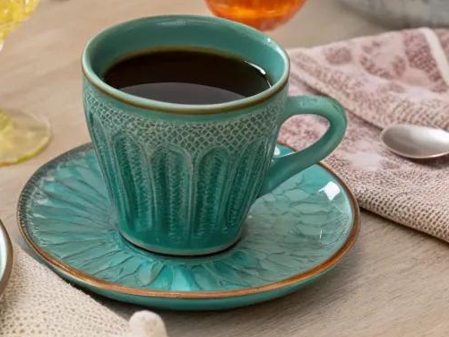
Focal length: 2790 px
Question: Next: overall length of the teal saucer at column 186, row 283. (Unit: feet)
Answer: 0.5 feet

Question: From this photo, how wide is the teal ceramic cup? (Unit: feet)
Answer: 0.3 feet

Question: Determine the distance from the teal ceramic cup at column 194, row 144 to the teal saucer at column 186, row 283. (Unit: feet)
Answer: 0.2 feet

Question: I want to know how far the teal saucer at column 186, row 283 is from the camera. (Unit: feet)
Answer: 4.0 feet

